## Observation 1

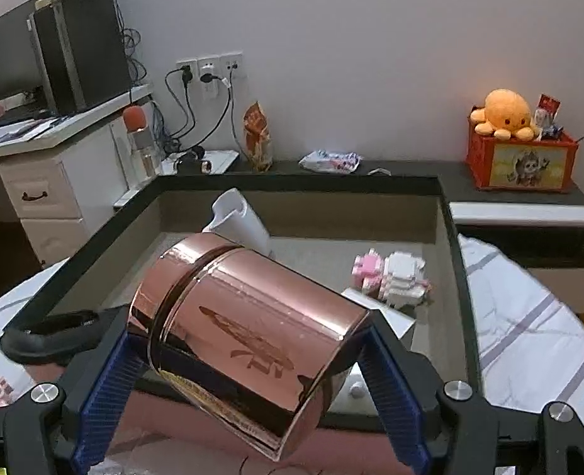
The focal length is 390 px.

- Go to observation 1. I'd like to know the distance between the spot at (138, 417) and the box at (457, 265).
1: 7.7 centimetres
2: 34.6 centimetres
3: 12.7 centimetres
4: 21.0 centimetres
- 4
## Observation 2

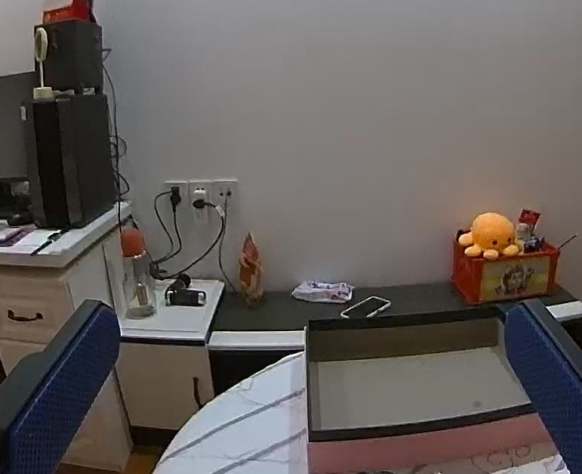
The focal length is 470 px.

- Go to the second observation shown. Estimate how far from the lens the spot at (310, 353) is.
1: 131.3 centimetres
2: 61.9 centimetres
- 2
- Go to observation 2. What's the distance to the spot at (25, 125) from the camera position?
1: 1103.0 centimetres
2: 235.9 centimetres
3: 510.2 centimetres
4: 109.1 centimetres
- 4
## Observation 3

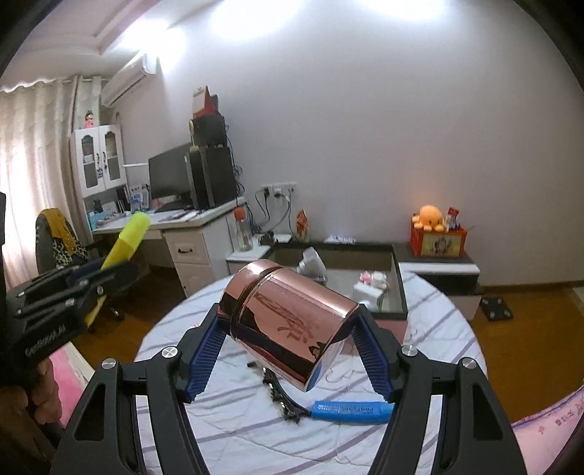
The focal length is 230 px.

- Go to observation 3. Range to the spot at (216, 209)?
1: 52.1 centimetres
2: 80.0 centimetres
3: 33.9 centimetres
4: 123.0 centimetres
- 4
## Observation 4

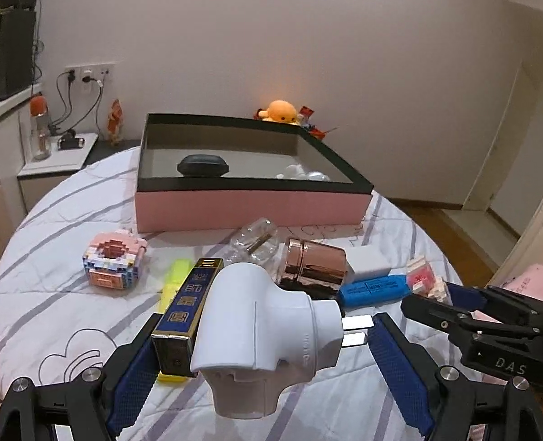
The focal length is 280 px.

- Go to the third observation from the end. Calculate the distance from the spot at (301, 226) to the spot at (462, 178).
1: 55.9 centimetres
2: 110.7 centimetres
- 1
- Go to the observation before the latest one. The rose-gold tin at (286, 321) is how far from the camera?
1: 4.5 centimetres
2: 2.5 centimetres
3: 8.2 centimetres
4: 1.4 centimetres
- 3
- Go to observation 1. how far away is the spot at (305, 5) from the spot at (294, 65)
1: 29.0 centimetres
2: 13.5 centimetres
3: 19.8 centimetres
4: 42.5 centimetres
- 3
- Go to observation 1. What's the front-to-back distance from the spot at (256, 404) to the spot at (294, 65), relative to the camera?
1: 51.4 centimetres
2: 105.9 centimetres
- 2
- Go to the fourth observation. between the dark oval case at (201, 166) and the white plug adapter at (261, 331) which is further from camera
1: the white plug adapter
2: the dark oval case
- 2
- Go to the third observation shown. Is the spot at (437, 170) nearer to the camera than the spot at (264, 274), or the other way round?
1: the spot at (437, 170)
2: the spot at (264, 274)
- 2
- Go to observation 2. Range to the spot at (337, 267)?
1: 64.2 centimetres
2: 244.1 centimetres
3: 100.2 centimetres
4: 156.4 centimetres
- 4
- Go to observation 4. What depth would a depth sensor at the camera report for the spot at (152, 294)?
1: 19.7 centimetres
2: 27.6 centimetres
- 1
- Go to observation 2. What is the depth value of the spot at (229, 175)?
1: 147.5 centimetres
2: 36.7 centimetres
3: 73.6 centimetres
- 1
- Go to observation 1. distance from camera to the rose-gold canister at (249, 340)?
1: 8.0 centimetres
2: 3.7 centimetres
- 1
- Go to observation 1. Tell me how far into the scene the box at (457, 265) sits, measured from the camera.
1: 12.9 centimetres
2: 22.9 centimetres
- 2
